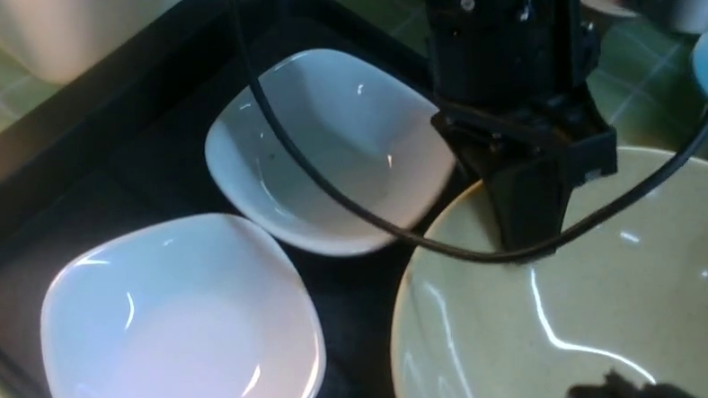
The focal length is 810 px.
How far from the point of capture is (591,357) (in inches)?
16.29

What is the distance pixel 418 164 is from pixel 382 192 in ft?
0.084

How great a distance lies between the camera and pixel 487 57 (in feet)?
1.062

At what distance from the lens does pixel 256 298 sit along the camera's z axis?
0.413m

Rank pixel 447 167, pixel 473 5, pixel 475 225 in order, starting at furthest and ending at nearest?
1. pixel 447 167
2. pixel 475 225
3. pixel 473 5

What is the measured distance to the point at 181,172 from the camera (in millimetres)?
471

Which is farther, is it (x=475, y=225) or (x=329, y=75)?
(x=329, y=75)

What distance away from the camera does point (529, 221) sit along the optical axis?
35.1 cm

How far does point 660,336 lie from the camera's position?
411mm

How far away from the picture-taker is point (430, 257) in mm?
369

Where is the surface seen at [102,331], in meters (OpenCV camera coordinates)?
(-0.125, 0.066, 0.401)

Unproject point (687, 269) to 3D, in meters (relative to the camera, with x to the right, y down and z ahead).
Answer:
(0.163, 0.035, 0.405)

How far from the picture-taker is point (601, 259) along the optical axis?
1.346 ft

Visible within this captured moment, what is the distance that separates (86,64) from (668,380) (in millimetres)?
372

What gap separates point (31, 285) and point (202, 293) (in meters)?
0.092

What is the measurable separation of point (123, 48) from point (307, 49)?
0.116m

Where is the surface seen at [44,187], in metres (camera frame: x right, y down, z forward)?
(-0.170, -0.006, 0.445)

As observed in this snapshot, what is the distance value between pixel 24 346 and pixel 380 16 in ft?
1.000

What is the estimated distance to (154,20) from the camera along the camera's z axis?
525mm

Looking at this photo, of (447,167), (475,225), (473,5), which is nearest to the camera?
(473,5)

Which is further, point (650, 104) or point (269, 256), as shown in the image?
point (650, 104)

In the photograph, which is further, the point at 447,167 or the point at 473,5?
the point at 447,167

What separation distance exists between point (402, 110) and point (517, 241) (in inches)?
5.42
